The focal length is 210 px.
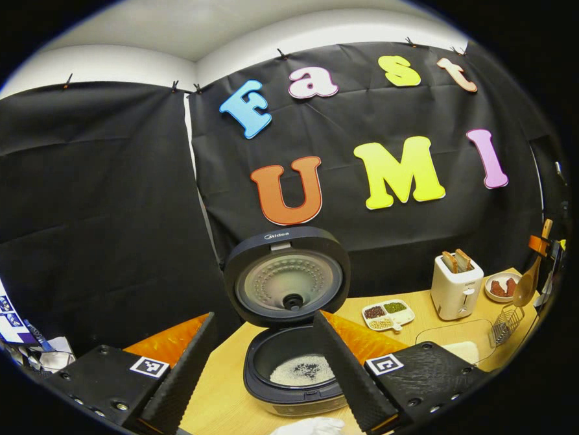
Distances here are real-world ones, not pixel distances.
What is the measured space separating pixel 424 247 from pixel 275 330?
24.32 inches

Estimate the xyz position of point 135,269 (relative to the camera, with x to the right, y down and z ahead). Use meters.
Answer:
(-0.607, 0.233, 0.629)

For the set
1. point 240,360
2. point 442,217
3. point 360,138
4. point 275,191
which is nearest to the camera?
point 240,360

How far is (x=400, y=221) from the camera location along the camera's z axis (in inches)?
26.76

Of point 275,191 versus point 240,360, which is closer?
point 240,360

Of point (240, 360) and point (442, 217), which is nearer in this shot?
point (240, 360)

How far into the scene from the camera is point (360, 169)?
2.414 feet

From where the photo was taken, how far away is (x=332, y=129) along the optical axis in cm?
77.0

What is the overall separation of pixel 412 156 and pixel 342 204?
356 mm

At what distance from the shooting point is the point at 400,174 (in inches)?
26.58

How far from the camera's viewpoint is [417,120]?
639 mm

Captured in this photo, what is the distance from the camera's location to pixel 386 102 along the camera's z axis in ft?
2.226

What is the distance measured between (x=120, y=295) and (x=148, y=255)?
23.3cm

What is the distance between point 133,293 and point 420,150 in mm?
1288

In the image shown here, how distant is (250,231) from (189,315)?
54.5cm

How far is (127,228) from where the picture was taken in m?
0.630

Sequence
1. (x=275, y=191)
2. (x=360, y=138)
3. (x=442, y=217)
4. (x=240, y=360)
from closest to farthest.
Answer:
(x=240, y=360) < (x=442, y=217) < (x=360, y=138) < (x=275, y=191)

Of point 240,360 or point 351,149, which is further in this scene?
point 351,149

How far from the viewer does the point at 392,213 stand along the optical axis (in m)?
0.689

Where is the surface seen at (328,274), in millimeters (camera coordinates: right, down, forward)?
(68, 110, 339)

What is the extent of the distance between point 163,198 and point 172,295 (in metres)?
0.494

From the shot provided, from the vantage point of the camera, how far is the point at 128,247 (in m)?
0.623

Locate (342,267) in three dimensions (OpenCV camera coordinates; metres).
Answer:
(0.088, 0.091, 0.322)
